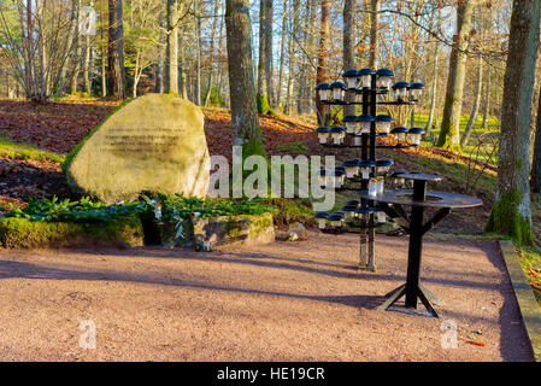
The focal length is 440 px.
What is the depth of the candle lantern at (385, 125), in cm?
523.4
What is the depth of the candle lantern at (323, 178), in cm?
536.3
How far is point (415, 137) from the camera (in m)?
5.400
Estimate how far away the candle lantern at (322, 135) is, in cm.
542.8
